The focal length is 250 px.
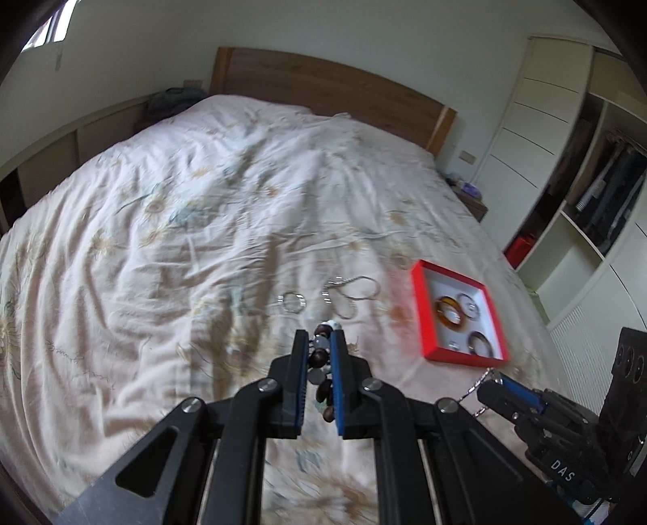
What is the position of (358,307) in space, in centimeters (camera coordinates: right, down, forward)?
(6.4, 5.8, 40.6)

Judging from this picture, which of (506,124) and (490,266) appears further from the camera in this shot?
(506,124)

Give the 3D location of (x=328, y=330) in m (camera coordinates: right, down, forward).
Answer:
(0.005, 0.032, 0.133)

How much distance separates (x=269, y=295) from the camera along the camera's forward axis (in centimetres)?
37.3

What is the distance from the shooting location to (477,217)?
1744 mm

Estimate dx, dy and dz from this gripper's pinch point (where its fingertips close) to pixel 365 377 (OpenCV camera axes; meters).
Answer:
(0.017, 0.004, -0.045)

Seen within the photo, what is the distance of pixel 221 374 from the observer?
10.23 inches

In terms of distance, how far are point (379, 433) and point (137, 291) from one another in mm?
359

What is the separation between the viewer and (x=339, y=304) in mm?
402

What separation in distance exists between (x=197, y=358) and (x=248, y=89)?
1.87 metres

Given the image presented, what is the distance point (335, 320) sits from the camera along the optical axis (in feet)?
1.24

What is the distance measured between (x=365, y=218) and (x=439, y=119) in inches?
63.19

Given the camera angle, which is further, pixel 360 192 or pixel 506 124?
pixel 506 124

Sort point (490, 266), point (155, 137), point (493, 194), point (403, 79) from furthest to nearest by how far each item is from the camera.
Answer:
1. point (493, 194)
2. point (403, 79)
3. point (155, 137)
4. point (490, 266)

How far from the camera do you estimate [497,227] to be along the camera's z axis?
1.57 meters

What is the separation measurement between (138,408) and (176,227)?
30.7 centimetres

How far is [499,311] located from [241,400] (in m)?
0.64

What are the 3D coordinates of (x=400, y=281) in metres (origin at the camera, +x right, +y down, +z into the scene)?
(0.159, 0.019, 0.476)

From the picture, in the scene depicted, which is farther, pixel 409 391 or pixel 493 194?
pixel 493 194

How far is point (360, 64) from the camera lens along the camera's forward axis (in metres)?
1.29

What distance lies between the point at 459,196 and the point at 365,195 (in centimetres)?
137.8

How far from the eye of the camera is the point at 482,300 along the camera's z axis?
19.35 inches

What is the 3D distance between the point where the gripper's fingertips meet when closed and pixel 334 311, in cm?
25.9

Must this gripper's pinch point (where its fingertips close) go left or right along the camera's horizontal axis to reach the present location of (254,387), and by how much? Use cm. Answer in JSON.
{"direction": "left", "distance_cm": 2.2}

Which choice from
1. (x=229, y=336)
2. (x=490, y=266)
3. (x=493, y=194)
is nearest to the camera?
(x=229, y=336)

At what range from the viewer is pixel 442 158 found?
1799mm

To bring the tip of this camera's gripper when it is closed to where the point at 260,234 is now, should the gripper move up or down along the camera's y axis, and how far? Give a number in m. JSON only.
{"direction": "up", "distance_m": 0.102}
